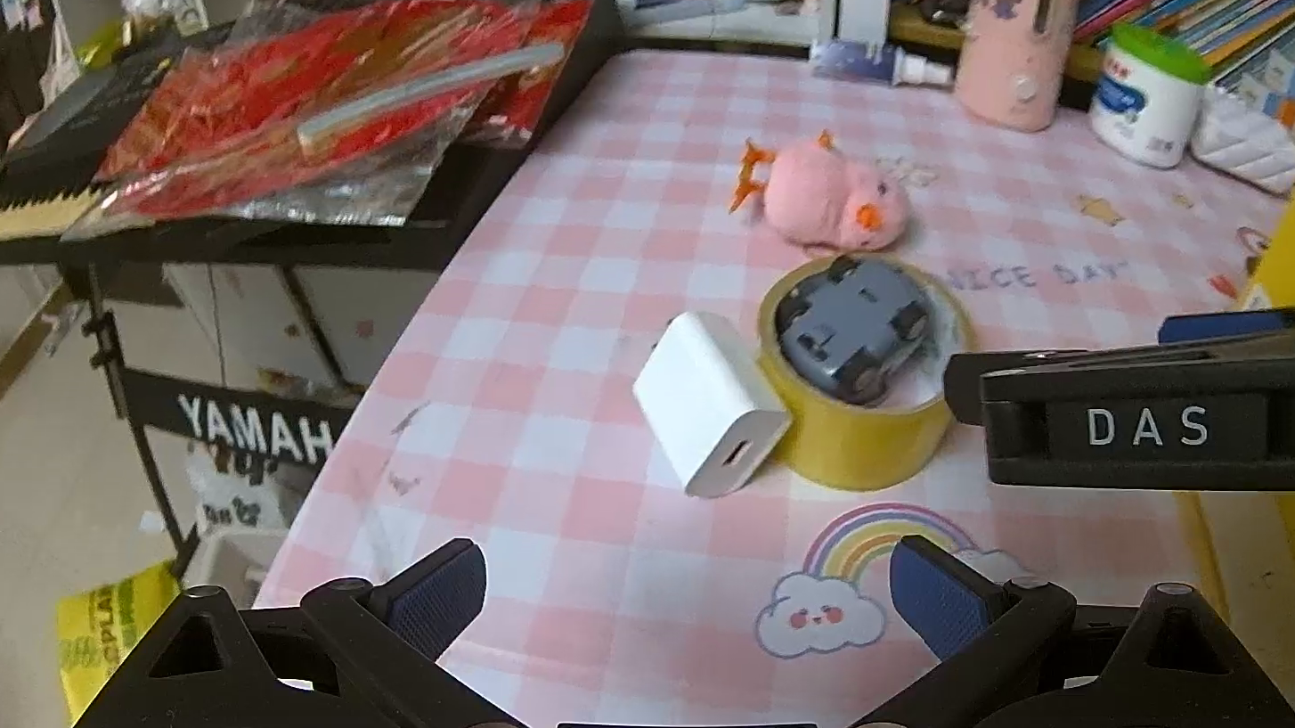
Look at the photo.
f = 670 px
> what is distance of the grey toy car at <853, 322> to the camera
24.2 centimeters.
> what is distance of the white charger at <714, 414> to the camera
21.7 centimeters.
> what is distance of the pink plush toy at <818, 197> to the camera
31.1 centimeters.
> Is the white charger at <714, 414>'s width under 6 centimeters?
Yes.
